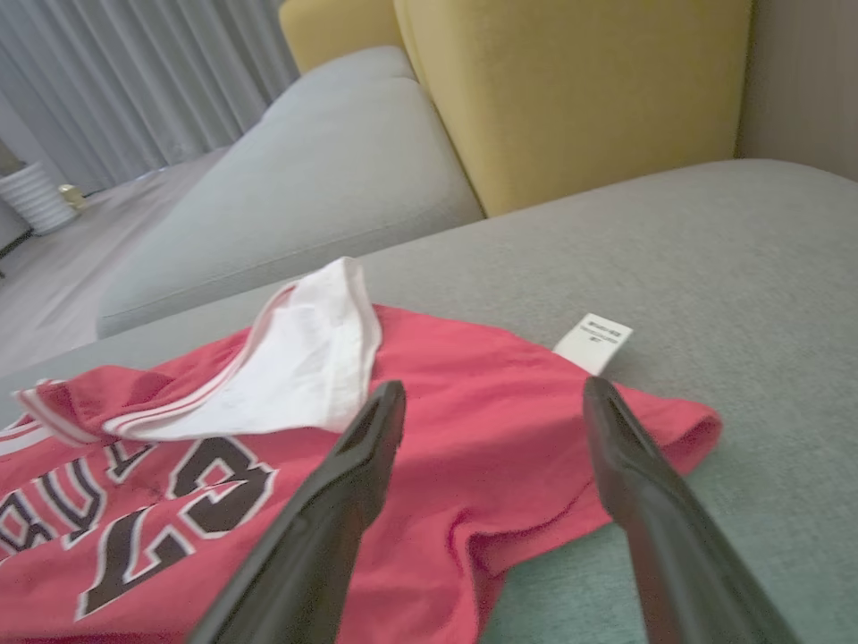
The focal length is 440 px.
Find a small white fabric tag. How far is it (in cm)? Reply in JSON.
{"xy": [595, 338], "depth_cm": 22.6}
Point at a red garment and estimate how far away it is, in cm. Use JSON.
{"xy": [150, 512], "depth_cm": 19.7}
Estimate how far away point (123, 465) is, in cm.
23.0
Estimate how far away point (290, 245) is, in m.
0.565
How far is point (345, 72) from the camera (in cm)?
167.1
